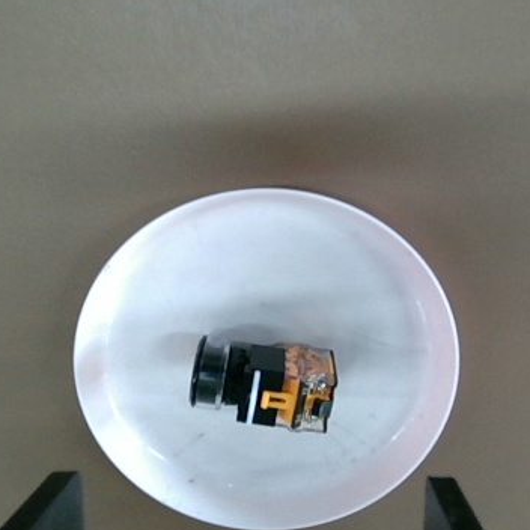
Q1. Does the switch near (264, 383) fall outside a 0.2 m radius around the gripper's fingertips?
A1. No

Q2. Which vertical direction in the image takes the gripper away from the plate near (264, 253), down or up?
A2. down

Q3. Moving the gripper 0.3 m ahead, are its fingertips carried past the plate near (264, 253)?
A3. Yes

